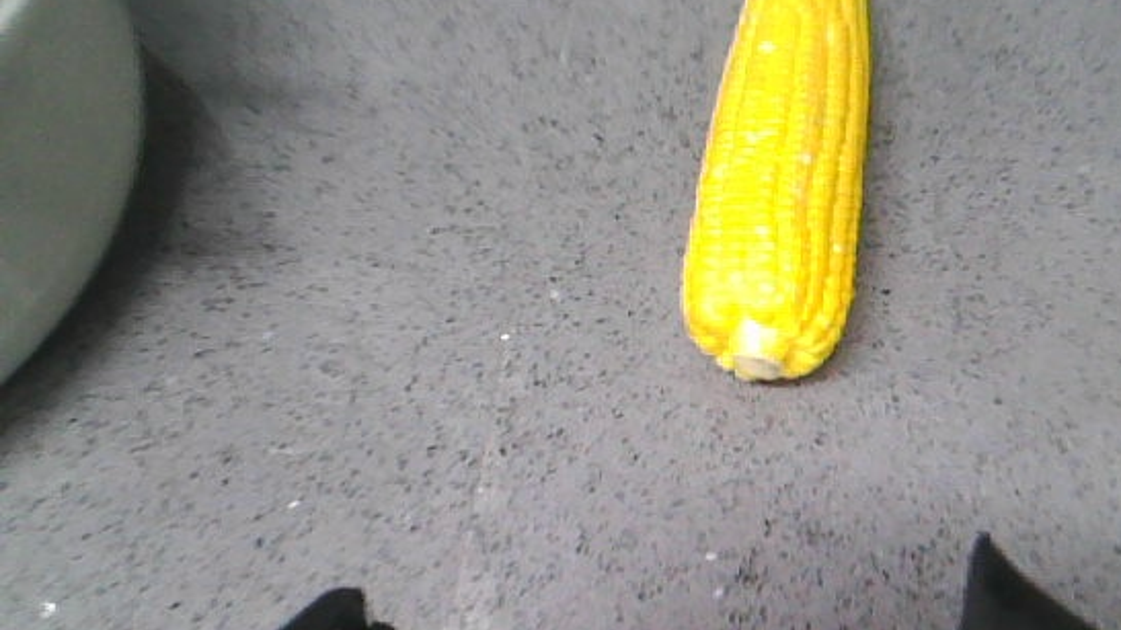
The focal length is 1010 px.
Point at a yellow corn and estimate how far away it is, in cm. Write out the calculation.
Location: (772, 232)
Opposite edges: (708, 136), (864, 151)
Size in pixels = √((864 - 708)² + (151 - 136)²) = 157 px
Physical size ≈ 4.7 cm
Distance from the camera = focal length · physical size / size in pixels = 1010 · 4.7 / 157 = 30.2 cm
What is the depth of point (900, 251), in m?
0.33
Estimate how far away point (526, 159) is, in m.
0.35
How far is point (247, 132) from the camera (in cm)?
36.5
